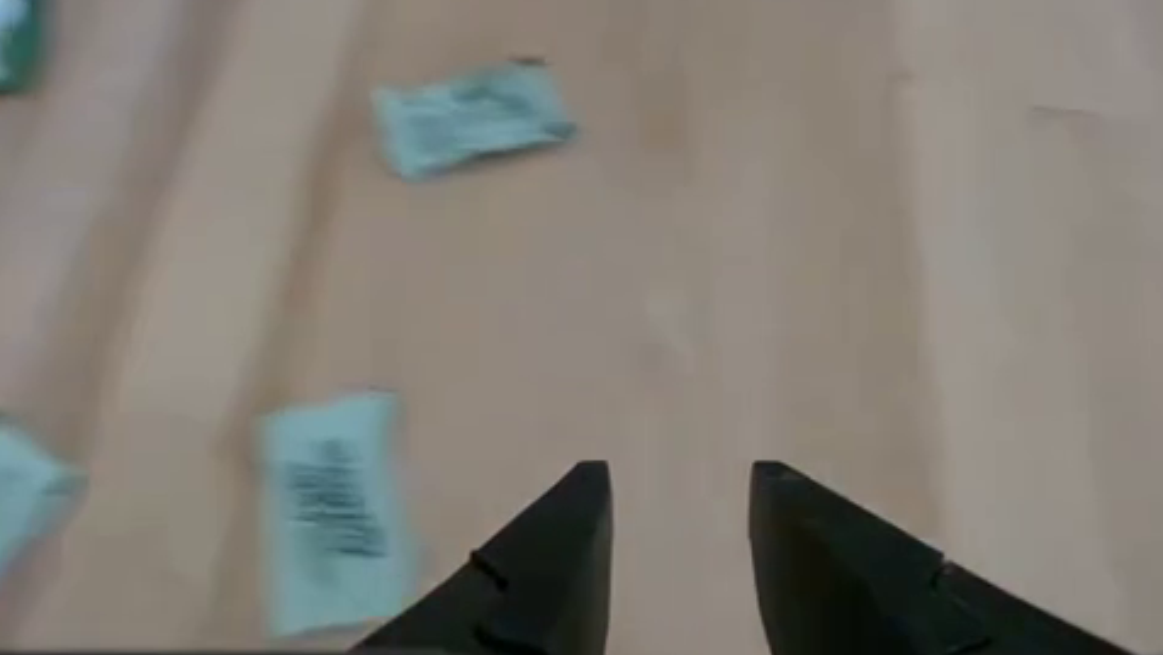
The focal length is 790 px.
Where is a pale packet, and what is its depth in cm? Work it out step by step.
Pixel: (336, 507)
Edge pixels: (317, 403), (346, 627)
Size in pixels = √((346 - 317)² + (627 - 403)²) = 226 px
True size ≈ 6.0 cm
Distance from the camera = focal length × true size / size in pixels = 790 × 6.0 / 226 = 21.0 cm
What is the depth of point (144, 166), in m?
0.240
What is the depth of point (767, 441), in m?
0.221
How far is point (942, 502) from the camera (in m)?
0.218
